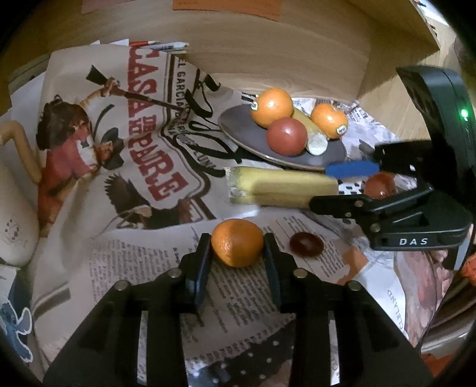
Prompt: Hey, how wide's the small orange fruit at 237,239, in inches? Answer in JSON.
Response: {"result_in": 1.3}

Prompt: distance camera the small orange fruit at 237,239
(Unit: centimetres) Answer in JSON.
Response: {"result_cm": 10.3}

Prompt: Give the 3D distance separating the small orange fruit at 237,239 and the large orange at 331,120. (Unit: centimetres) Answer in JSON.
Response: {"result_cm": 22.9}

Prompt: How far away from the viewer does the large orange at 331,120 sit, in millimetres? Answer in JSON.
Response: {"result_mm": 229}

